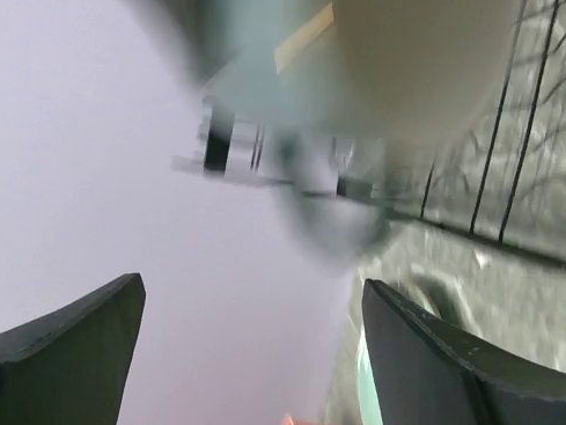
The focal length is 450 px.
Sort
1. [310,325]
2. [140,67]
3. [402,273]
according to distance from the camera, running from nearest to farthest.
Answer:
1. [402,273]
2. [140,67]
3. [310,325]

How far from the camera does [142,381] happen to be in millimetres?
672

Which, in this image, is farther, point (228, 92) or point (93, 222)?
point (93, 222)

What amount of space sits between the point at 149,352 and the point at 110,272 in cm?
13.7

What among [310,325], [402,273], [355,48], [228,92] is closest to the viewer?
[355,48]

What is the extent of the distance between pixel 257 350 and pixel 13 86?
0.50 m

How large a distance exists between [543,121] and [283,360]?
1.673 feet

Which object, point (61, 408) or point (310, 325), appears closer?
point (61, 408)

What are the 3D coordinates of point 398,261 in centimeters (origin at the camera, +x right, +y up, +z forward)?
(14.1, -6.0, 55.7)

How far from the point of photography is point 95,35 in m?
0.59

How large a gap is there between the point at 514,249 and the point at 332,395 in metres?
0.43

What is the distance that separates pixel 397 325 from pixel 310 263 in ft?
1.93

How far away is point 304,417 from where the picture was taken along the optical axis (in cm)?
73.6

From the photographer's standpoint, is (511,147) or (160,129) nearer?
(511,147)

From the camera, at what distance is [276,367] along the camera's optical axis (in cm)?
71.1

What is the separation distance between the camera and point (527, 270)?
34.8 centimetres

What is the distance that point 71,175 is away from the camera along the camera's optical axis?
0.61m

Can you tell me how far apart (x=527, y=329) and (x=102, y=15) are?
1.944 ft

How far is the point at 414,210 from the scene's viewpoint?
0.54 metres

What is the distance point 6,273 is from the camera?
60.8cm

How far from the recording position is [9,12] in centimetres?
56.2

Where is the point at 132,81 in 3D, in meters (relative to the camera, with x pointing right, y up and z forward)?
(-0.201, 0.174, 0.605)

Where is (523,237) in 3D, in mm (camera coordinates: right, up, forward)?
(189, -20, 358)
